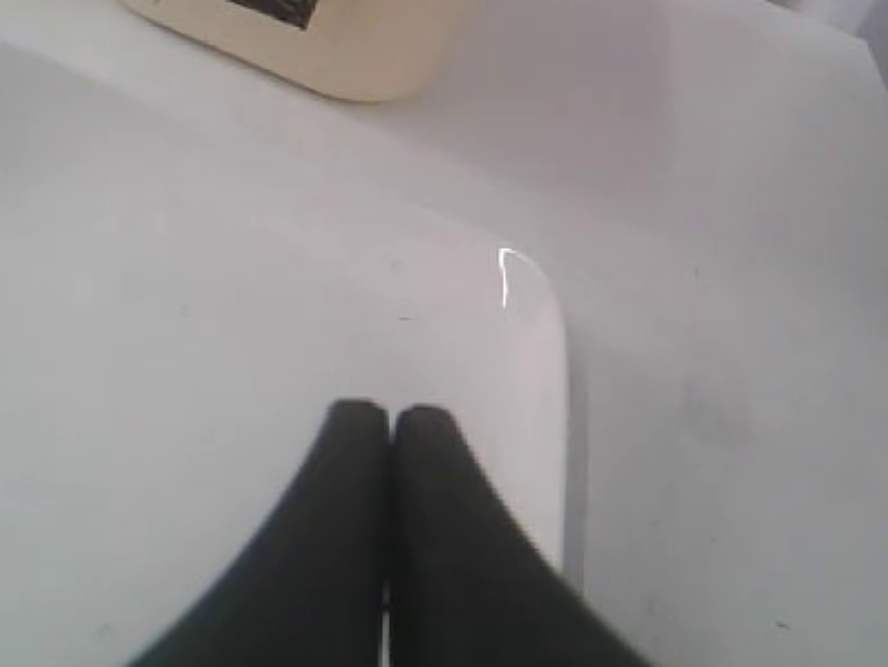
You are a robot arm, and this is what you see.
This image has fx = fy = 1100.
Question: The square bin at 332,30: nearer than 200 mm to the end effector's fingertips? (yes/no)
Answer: no

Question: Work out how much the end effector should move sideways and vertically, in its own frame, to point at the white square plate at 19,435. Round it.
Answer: Go 10 cm left and 9 cm down.

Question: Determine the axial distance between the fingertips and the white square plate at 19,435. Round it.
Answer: Close to 16 cm.

